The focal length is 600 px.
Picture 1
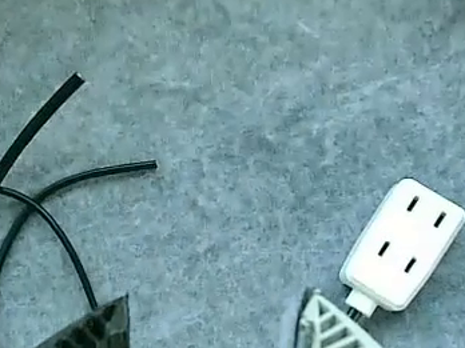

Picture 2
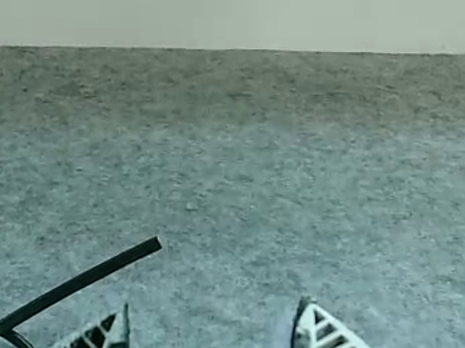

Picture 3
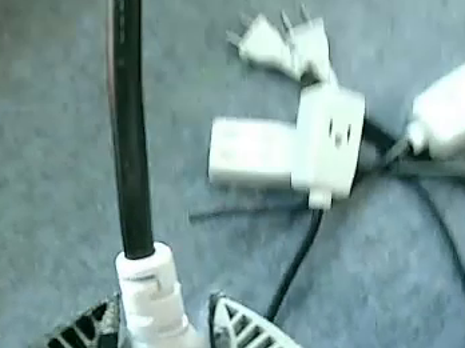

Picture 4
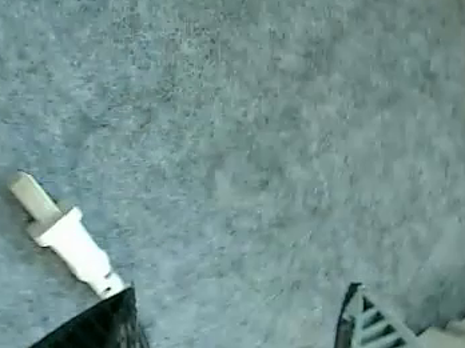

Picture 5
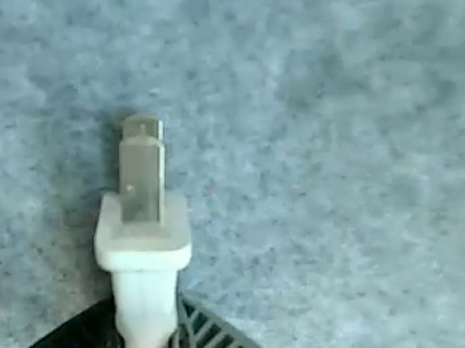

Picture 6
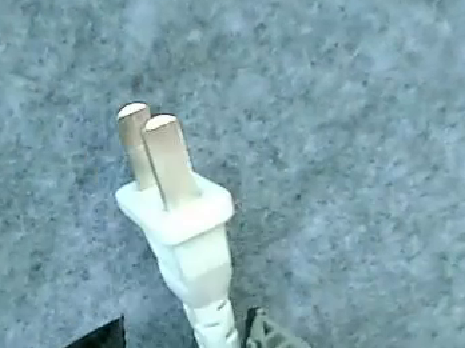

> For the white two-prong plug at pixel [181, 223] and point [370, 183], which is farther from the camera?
Point [370, 183].
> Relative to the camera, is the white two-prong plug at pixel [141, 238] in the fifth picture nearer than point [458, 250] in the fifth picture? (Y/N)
Y.
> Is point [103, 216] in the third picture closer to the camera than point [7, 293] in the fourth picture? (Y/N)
N.
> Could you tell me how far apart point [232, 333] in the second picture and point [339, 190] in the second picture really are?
0.128 m.
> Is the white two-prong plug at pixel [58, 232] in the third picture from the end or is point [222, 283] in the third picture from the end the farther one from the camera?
Point [222, 283] in the third picture from the end.
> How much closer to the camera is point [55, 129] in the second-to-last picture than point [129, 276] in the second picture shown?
0.158 m.
